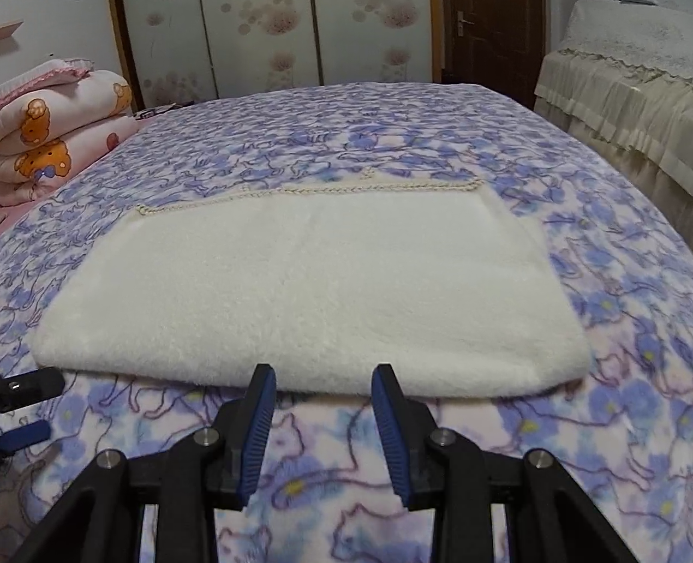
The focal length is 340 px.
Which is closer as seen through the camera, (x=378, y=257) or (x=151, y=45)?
(x=378, y=257)

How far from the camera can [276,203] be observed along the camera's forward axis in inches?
15.50

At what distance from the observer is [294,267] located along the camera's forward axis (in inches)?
11.67

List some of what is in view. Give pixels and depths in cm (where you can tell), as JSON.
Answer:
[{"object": "cream lace cover", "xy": [650, 91]}, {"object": "rolled pink bear-print quilt", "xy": [55, 129], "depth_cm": 69.6}, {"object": "folded white fleece cloth", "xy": [311, 287], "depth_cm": 27.6}]

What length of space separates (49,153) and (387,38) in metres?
1.82

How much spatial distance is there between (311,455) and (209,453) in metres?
0.14

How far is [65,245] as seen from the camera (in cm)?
43.6

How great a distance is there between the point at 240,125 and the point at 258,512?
97.6 centimetres

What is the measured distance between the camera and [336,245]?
32.4cm

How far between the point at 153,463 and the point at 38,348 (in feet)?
1.13

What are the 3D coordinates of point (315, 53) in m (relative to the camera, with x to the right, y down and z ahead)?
(-0.162, -1.380, 1.678)

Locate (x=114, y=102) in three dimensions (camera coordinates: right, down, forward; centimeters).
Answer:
(-91.2, -72.6, 95.8)

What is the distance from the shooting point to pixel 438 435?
7.8cm

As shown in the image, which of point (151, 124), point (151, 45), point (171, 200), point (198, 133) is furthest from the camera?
point (151, 45)

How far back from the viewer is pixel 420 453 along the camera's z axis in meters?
0.08

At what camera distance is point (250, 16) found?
58.83 inches

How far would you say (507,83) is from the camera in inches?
85.29
